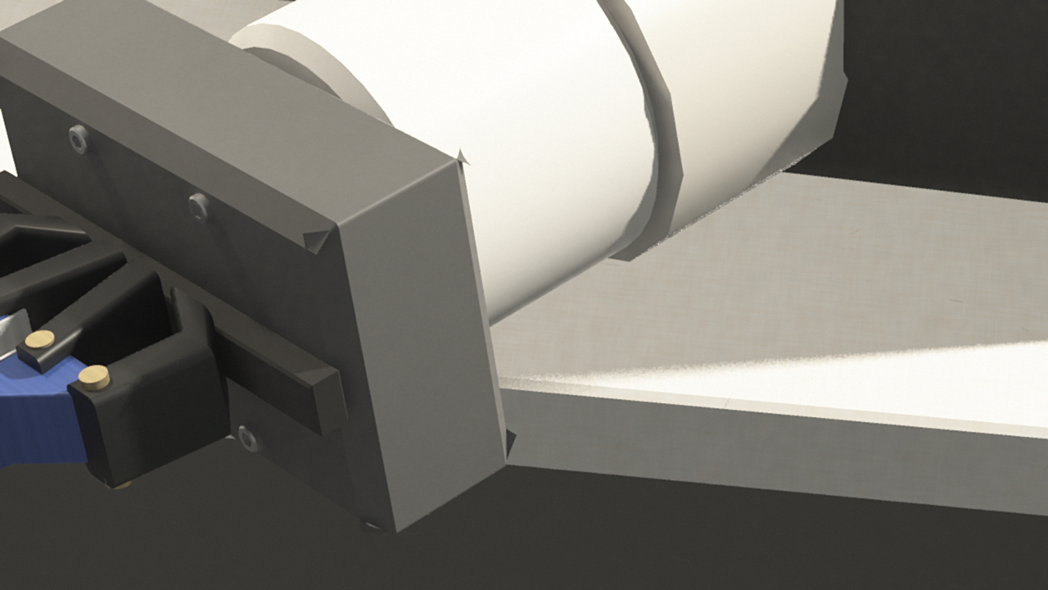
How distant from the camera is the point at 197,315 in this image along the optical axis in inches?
20.14

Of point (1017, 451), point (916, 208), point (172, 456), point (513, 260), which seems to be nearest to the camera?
point (172, 456)

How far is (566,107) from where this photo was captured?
0.540 m

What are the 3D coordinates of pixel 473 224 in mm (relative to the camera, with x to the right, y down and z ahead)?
(-8, -12, 531)

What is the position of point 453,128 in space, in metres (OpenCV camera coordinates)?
(-0.011, -0.027, 0.529)

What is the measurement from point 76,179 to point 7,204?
0.018m

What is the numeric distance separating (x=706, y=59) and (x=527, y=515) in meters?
1.397

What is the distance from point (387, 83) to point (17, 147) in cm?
7.2

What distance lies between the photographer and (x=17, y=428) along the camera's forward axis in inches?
19.96

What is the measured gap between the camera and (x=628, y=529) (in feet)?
6.331

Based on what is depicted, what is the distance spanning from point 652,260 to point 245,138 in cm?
35.8

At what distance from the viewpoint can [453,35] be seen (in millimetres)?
536

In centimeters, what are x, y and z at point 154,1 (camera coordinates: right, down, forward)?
(-10.8, -8.6, 95.5)

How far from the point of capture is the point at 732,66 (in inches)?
21.86

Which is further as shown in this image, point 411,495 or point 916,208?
point 916,208

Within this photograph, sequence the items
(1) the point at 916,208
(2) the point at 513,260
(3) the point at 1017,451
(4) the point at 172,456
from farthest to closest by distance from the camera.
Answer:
(1) the point at 916,208, (3) the point at 1017,451, (2) the point at 513,260, (4) the point at 172,456

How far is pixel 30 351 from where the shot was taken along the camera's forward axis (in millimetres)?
507

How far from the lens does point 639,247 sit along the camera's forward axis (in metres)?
0.577

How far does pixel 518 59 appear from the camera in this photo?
0.538 metres

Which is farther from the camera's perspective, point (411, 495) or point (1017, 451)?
point (1017, 451)

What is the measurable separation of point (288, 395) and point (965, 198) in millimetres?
412

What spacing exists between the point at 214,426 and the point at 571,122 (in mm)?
81

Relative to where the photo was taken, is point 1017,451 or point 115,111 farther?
point 1017,451
